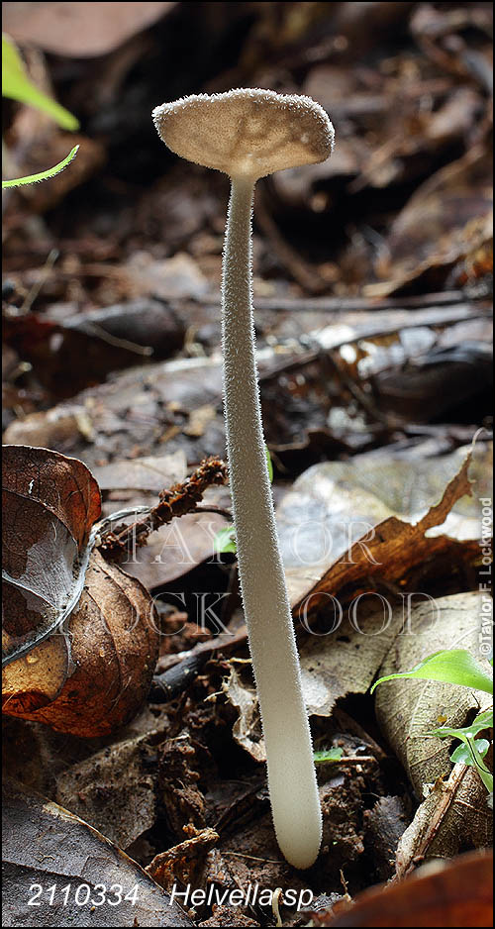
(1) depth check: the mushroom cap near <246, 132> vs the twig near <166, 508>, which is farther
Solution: twig
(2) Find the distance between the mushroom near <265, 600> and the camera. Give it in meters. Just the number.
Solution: 0.106
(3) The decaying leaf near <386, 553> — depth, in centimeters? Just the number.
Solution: 13.1
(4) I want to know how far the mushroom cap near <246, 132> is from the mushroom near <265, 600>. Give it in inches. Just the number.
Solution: 1.7
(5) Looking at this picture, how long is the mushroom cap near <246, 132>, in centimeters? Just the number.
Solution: 1.6
